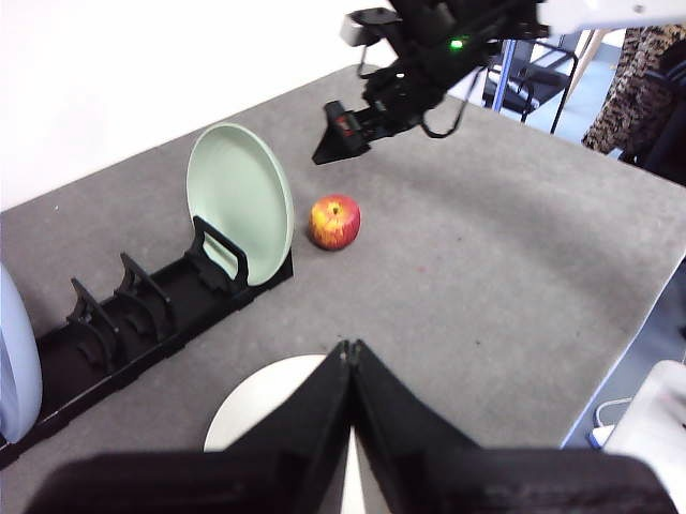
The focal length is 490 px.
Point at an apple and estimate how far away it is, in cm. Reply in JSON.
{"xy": [334, 213], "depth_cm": 65.9}
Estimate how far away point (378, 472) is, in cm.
8.6
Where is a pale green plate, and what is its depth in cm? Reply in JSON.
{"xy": [237, 184], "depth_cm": 62.0}
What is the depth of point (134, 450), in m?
0.484
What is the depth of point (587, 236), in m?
0.721
